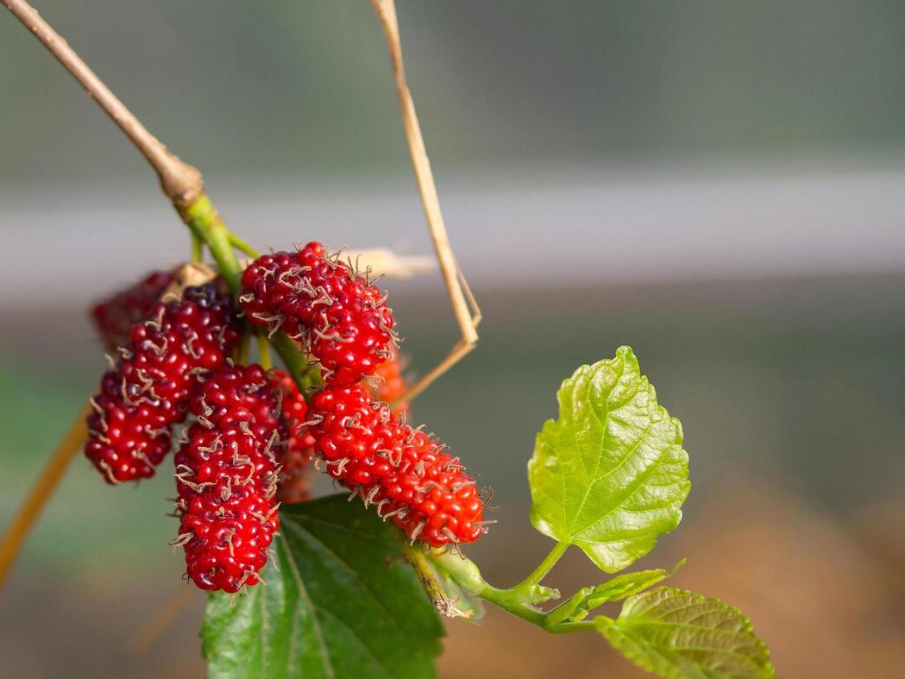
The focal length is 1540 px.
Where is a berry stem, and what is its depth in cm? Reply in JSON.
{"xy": [105, 97], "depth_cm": 15.7}
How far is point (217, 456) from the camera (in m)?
0.16
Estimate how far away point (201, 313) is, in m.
0.17
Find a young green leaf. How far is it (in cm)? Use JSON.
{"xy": [328, 650], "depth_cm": 17.4}
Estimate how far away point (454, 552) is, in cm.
16.5
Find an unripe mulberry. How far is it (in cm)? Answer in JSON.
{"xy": [229, 476], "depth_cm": 15.8}
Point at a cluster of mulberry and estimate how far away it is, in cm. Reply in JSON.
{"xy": [268, 411], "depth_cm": 16.3}
